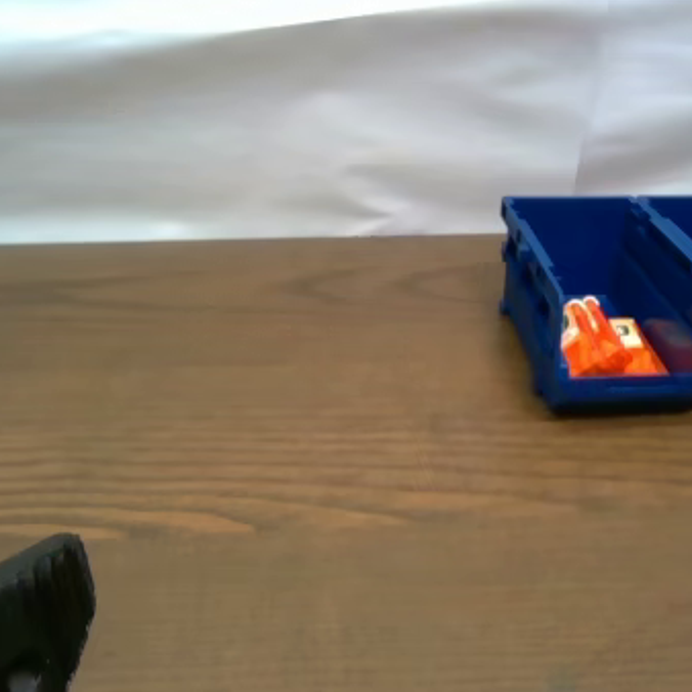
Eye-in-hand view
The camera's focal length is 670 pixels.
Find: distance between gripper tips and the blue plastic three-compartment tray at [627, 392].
304 millimetres
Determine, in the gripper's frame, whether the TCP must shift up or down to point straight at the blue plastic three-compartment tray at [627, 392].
down
